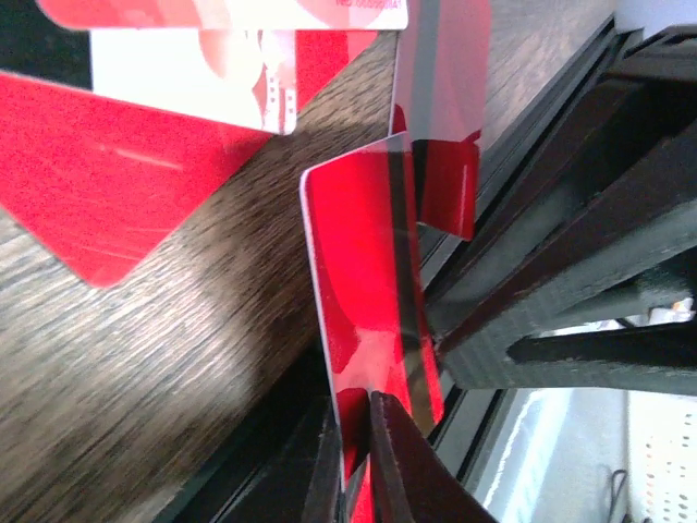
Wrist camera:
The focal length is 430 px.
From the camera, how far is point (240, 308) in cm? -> 7.5 centimetres
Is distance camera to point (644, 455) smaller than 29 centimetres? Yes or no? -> no
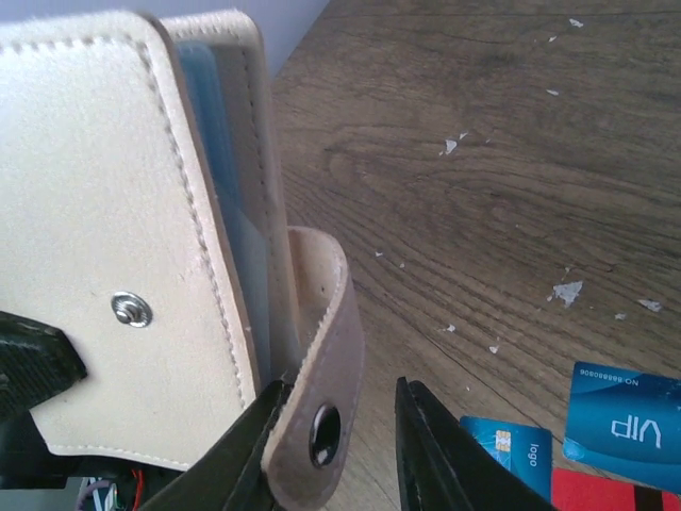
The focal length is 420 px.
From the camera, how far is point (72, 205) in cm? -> 7.2 centimetres
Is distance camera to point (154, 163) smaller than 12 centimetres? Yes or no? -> yes
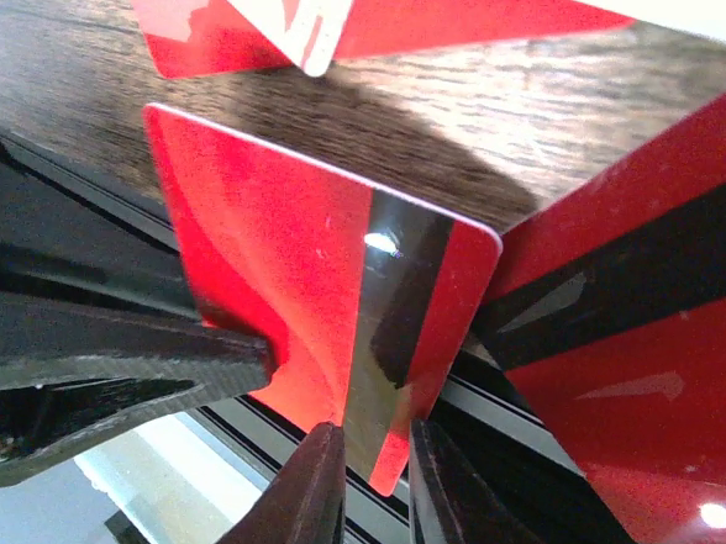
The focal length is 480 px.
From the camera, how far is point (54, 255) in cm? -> 9.5 centimetres
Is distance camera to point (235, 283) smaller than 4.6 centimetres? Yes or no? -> no
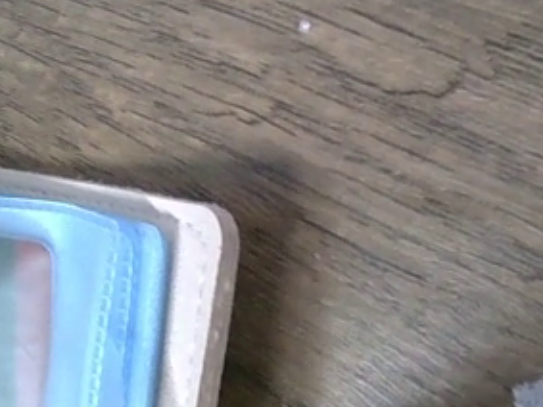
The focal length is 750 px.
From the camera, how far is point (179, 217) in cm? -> 9.8 centimetres
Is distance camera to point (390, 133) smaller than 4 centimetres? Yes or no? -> no
